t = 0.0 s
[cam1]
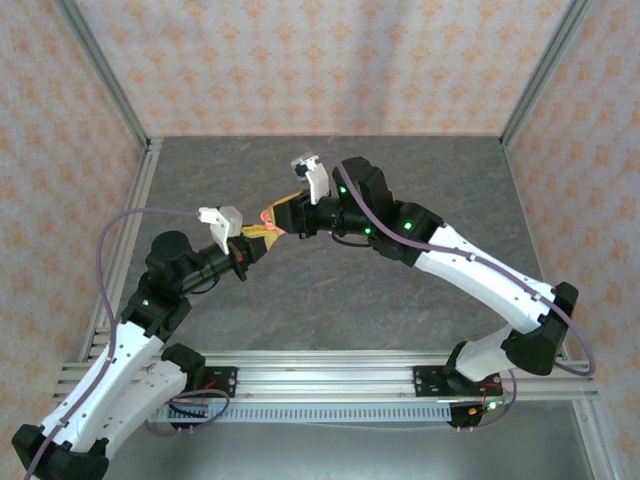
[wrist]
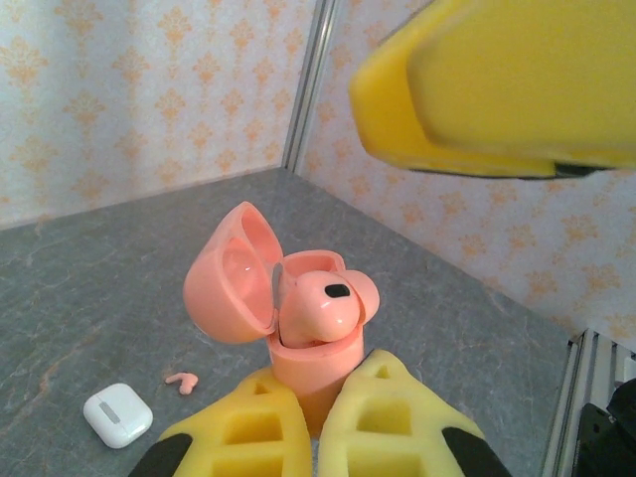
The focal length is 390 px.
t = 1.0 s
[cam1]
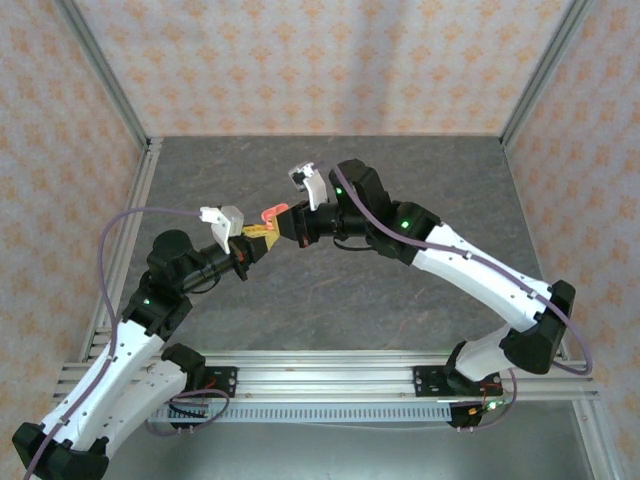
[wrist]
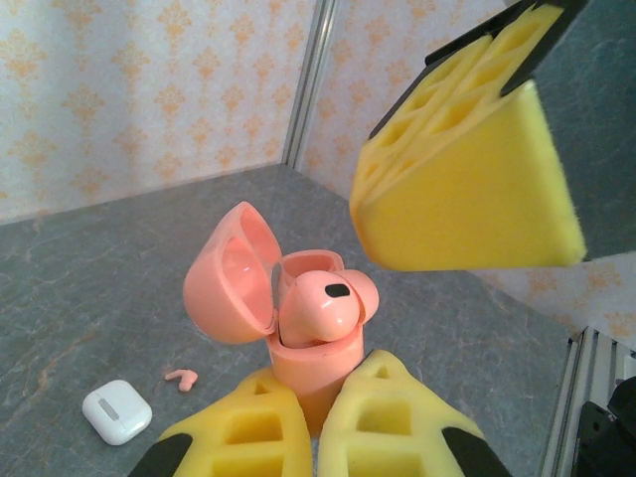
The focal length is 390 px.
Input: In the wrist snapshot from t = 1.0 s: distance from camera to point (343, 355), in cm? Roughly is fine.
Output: 8 centimetres
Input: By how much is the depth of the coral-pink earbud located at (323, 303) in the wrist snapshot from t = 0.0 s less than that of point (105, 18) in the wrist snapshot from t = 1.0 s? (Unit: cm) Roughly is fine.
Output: 45 centimetres
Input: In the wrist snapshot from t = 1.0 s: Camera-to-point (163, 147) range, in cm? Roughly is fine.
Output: 70 centimetres
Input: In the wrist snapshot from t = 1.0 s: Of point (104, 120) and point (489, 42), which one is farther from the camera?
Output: Point (104, 120)
